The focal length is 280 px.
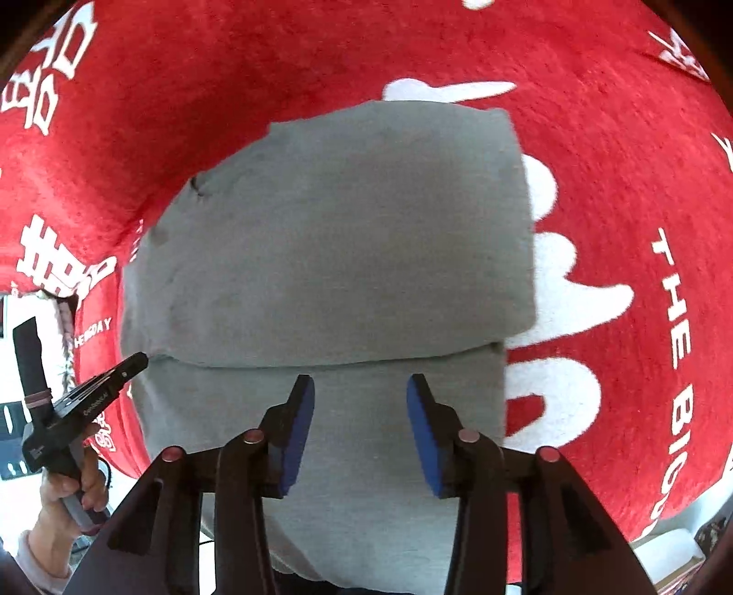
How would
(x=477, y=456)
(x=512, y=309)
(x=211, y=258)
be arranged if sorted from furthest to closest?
(x=211, y=258) → (x=512, y=309) → (x=477, y=456)

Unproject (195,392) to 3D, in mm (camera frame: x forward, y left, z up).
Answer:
(214, 150, -76)

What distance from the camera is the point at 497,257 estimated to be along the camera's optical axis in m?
0.14

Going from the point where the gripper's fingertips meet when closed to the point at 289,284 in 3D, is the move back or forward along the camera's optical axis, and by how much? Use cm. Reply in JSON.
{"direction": "forward", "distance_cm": 5.5}

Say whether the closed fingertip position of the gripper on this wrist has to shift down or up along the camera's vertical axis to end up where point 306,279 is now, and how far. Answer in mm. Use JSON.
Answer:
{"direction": "up", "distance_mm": 55}

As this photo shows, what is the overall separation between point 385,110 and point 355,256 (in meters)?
0.12

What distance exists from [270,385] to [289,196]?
14.0cm

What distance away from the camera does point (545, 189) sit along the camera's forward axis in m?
0.15

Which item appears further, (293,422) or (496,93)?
(496,93)

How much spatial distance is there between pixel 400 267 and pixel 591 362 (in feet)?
0.43

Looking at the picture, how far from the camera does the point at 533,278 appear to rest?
0.450 ft

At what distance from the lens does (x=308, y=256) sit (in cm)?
18.3

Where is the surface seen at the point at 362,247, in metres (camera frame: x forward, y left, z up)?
(0.169, 0.000, 0.037)

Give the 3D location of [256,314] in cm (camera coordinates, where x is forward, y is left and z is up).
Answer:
(19.0, 7.4, -0.4)

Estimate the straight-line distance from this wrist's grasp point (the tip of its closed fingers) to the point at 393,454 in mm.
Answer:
54

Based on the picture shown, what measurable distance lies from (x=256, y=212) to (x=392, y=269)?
130mm

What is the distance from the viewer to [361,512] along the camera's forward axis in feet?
0.49

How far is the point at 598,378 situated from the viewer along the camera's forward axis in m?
0.12

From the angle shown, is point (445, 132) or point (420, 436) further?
point (445, 132)

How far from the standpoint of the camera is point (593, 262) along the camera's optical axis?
0.13 metres

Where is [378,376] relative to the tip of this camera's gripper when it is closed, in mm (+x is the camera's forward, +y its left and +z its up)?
(27, -8, -2)

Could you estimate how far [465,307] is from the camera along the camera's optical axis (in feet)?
0.47

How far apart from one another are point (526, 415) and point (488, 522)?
0.359ft

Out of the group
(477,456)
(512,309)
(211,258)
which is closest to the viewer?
(477,456)

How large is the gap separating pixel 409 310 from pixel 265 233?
4.95 inches

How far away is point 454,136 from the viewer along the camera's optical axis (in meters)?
0.16

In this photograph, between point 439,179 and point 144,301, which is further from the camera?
point 144,301
